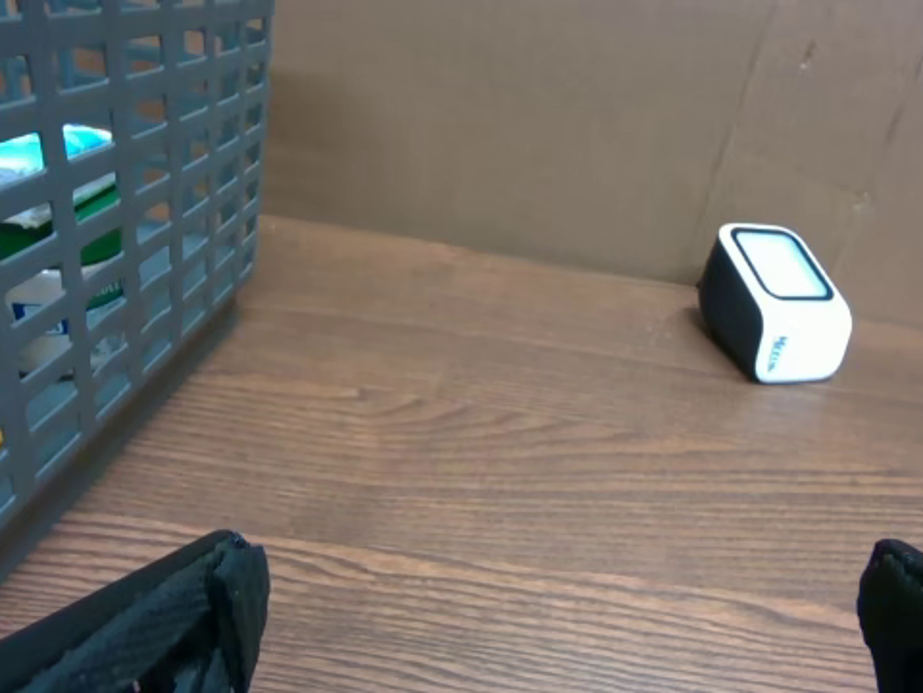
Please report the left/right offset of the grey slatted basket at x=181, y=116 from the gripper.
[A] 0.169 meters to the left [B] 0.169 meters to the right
[A] 0.169 meters to the left
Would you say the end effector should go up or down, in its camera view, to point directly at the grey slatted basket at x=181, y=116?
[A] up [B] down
[A] up
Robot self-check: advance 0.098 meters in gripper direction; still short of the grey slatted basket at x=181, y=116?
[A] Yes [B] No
[A] Yes
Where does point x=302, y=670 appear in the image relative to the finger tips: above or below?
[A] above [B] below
[B] below
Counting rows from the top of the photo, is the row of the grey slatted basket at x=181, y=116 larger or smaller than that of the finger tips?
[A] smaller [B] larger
[A] smaller
